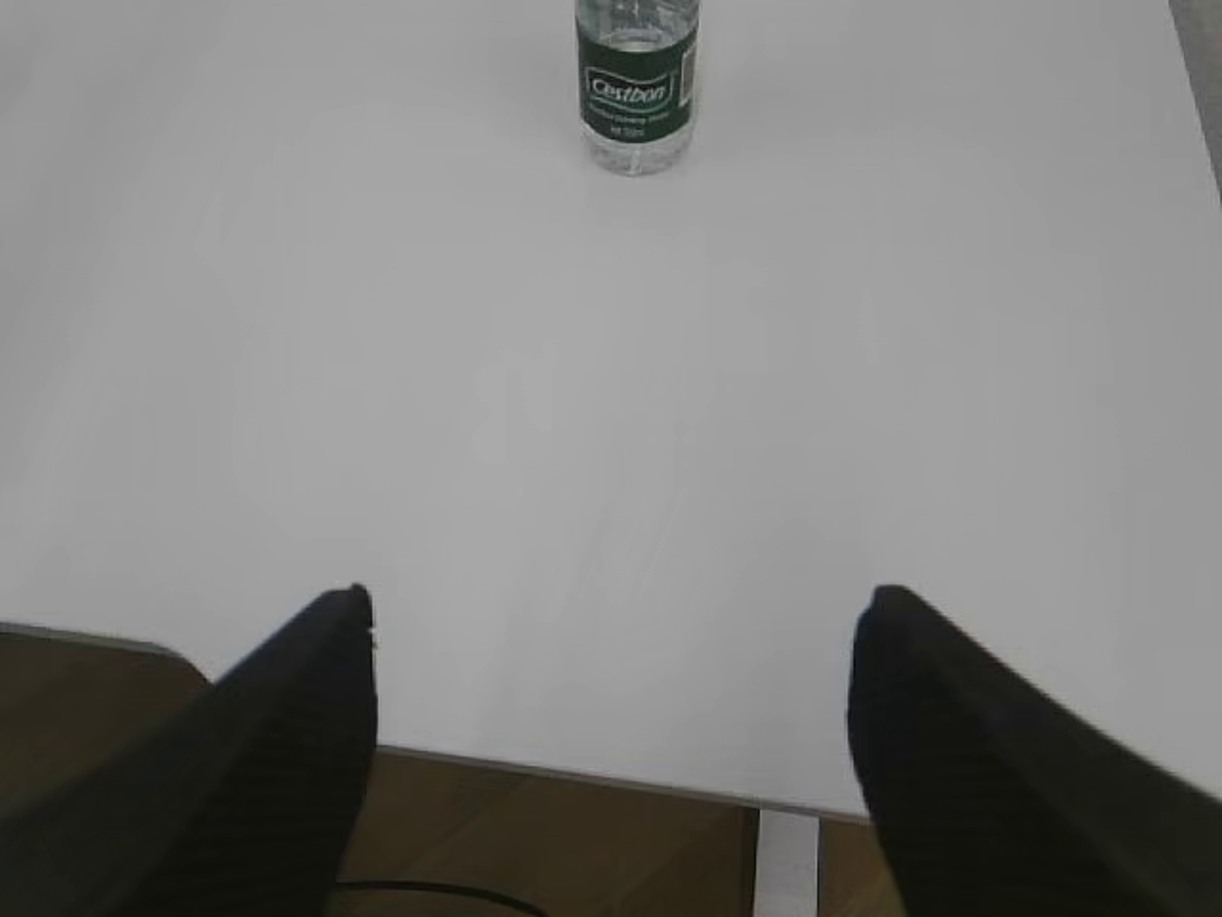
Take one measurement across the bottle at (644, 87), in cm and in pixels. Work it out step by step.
Real size: about 5.7 cm
Opposite edges: (577, 87), (695, 87)
Size in pixels = 695 - 577 = 118 px
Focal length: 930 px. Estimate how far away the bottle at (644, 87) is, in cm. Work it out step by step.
Distance = focal length * real size / size in pixels = 930 * 5.7 / 118 = 44.9 cm
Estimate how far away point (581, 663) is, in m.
0.354
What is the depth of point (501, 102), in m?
0.514
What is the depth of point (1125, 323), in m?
0.430
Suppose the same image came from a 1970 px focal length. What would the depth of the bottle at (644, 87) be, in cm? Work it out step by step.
Distance = focal length * real size / size in pixels = 1970 * 5.7 / 118 = 95.2 cm
